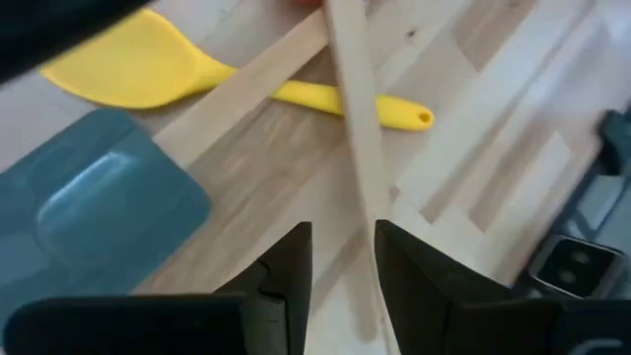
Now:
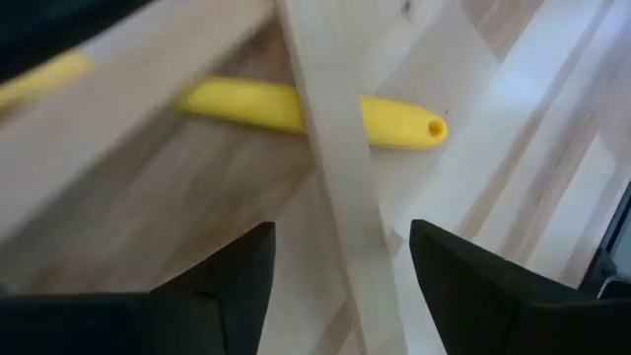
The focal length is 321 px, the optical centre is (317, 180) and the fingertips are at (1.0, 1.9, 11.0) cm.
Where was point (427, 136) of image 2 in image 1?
[419, 122]
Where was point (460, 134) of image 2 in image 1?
[444, 122]
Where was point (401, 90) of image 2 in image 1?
[405, 89]
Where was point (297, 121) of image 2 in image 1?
[338, 107]
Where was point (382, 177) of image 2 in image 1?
[388, 147]
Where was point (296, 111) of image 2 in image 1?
[338, 101]
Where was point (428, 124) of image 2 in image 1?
[420, 115]
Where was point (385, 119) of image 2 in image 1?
[391, 110]
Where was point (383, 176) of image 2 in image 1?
[388, 146]
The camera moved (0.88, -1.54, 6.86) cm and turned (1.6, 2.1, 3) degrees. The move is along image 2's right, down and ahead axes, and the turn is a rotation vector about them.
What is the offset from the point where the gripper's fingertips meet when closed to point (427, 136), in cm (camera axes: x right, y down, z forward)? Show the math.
Same point in image 1: (419, 122)
Lens distortion: small
Corrected for the turn = (419, 122) rotated by (-1.6, -2.1, -3) degrees = (403, 127)
Shift in x = 403 - 427 = -24 px
Pixels from centre = 403 - 317 = 86 px
Depth = (focal length * move right - pixels from centre * move ahead) / shift = (321 * 0.88 - 86 * 6.86) / (-24) = (282.48 - 589.96) / (-24) = -307.48 / (-24) = 12.8 cm
Right of the camera = (x - centre x) * depth / focal length = (427 - 317) * 12.8 / 321 = 4.4 cm
Down from the camera = (y - centre y) * depth / focal length = (136 - 180) * 12.8 / 321 = -1.8 cm
Offset = (right, down, depth) - fingertips = (4.4, -1.8, 12.8) - (1.0, 1.9, 11.0) = (3.4, -3.7, 1.8) cm
Would closing now pinch that exact spot? no
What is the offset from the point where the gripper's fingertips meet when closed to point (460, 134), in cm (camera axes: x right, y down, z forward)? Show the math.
Same point in image 1: (444, 122)
Lens distortion: small
Corrected for the turn = (444, 122) rotated by (-1.6, -2.1, -3) degrees = (427, 126)
Shift in x = 427 - 460 = -33 px
Pixels from centre = 427 - 317 = 110 px
Depth = (focal length * move right - pixels from centre * move ahead) / shift = (321 * 0.88 - 110 * 6.86) / (-33) = (282.48 - 754.6) / (-33) = -472.12 / (-33) = 14.3 cm
Right of the camera = (x - centre x) * depth / focal length = (460 - 317) * 14.3 / 321 = 6.4 cm
Down from the camera = (y - centre y) * depth / focal length = (134 - 180) * 14.3 / 321 = -2.0 cm
Offset = (right, down, depth) - fingertips = (6.4, -2.0, 14.3) - (1.0, 1.9, 11.0) = (5.4, -3.9, 3.3) cm
Would closing now pinch that exact spot? no
